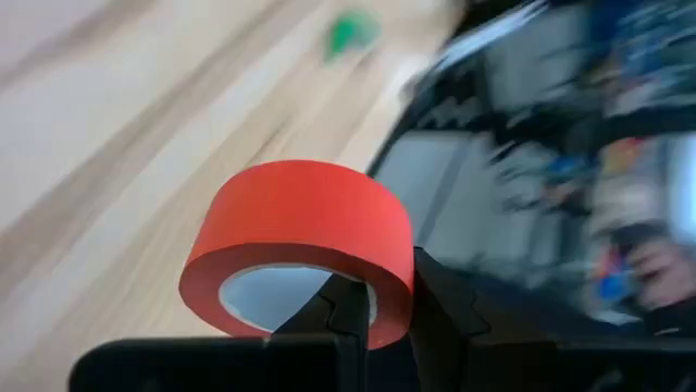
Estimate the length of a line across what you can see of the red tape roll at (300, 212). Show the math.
Real size ≈ 5.0 cm
Edge pixels: (196, 241), (413, 261)
Size in the image = √((413 − 196)² + (261 − 241)²) = 218 px
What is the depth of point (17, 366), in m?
0.164
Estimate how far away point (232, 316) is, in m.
0.098
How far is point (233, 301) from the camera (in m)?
0.096
